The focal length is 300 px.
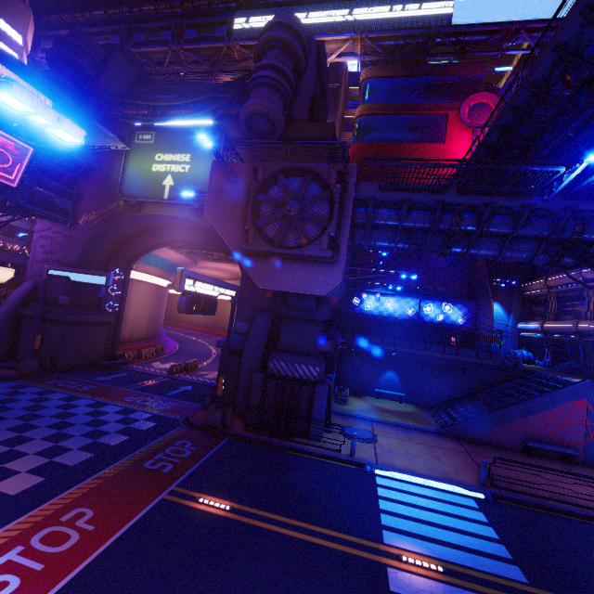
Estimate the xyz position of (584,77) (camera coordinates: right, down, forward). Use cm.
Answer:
(1203, -919, 1244)

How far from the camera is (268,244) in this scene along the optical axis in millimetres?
13109

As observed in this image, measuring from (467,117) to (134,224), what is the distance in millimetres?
34840

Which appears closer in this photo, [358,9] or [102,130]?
[102,130]

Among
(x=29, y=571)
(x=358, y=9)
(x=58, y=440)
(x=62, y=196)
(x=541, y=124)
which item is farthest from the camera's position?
(x=358, y=9)

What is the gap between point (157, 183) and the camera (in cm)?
2086

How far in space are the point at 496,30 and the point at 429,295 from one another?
30.1m

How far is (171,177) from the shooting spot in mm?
20688

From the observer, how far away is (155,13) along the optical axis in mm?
41188

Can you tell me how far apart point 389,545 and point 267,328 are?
1189 centimetres

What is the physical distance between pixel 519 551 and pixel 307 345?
1082 centimetres

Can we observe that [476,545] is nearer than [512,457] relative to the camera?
Yes

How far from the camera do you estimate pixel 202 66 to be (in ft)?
131

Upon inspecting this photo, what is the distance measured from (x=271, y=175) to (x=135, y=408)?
14369 mm

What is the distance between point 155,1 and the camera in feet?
135

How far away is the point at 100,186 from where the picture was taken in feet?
74.1

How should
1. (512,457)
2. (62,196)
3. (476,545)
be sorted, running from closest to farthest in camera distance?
(476,545) < (512,457) < (62,196)

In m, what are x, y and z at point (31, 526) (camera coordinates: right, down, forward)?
(-6.83, 5.90, 7.63)

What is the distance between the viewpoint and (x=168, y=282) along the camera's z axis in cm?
4312

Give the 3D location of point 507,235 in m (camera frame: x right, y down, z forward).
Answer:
(10.23, -3.00, 14.45)

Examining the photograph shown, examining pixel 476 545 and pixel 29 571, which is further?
pixel 476 545

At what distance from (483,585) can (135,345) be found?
3061cm

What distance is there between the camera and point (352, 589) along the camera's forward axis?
708cm
